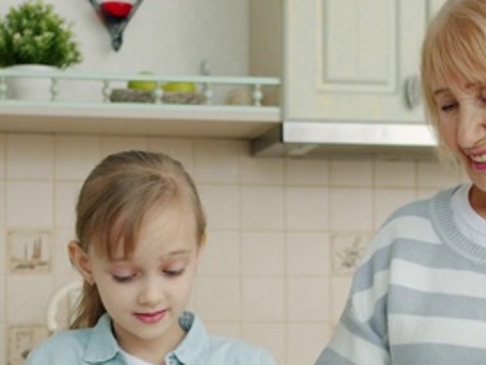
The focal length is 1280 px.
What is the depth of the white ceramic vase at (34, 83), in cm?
283.2
